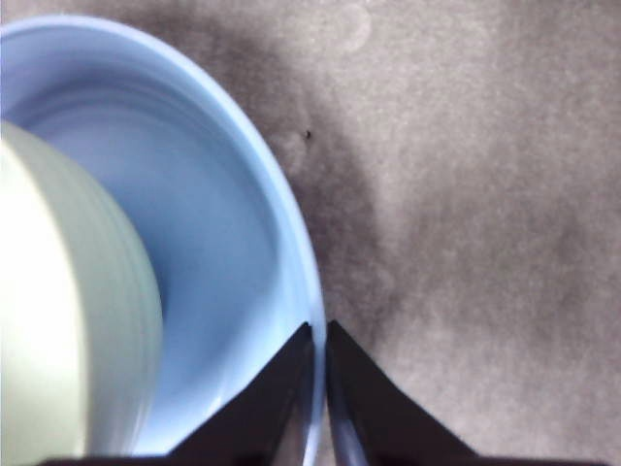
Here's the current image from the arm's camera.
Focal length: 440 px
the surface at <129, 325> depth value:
12 cm
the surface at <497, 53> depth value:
13 cm
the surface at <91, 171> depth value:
16 cm
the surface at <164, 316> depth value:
16 cm
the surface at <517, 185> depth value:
12 cm
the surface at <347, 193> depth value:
14 cm
